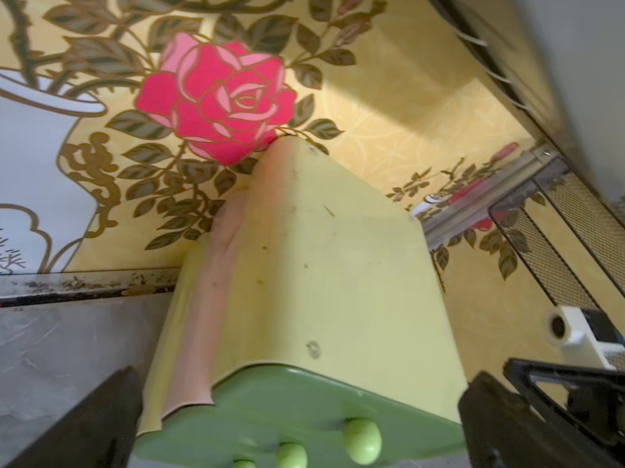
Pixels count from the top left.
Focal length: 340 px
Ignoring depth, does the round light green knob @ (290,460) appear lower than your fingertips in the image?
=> Yes.
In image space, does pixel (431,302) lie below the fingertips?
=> No.
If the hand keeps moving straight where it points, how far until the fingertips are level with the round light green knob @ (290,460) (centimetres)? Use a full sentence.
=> The approach depth from the fingertips to the round light green knob @ (290,460) is about 7.7 centimetres.
